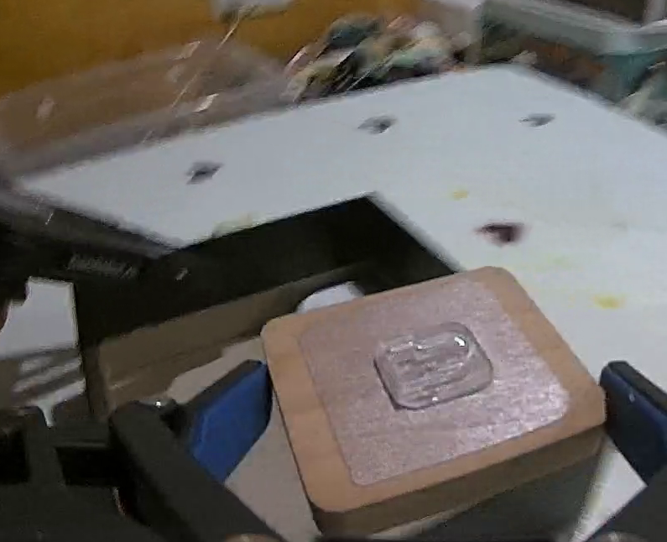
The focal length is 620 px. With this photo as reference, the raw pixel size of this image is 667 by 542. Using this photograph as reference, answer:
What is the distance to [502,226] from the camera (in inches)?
18.08

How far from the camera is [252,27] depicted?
1.211 metres

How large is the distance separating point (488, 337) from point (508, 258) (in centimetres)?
30.2

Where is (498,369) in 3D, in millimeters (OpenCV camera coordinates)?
(34, 21, 127)

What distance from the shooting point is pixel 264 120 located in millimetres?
655

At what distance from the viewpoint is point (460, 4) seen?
1192 mm

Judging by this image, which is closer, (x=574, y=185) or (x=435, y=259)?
(x=435, y=259)

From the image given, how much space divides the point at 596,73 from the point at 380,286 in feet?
2.686

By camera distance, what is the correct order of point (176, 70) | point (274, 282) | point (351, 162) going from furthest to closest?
point (176, 70), point (351, 162), point (274, 282)

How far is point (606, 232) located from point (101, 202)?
0.421m

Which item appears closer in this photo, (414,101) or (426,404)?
(426,404)

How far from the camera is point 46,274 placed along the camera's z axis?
0.799 ft

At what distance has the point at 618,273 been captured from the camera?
398 millimetres

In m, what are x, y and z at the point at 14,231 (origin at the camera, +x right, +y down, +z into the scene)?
(-0.131, -0.013, 0.230)

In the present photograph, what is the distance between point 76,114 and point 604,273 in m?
0.778

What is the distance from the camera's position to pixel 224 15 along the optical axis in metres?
1.172

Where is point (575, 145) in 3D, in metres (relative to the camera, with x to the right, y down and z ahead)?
(0.232, -0.121, 0.564)

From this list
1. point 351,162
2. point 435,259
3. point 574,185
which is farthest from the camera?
point 351,162

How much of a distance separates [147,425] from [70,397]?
28.6cm

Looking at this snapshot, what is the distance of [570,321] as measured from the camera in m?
0.365

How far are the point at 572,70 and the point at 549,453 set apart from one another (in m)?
1.056

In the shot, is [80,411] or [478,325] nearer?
[478,325]

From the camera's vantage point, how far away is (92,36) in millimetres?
1071
